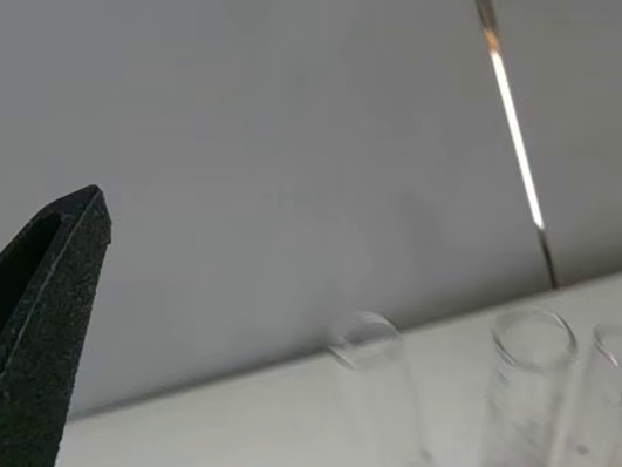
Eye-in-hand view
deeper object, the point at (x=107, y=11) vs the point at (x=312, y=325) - The point at (x=312, y=325)
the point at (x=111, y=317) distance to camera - 39 centimetres
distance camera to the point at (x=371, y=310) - 39 centimetres
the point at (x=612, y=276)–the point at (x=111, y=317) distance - 26 centimetres
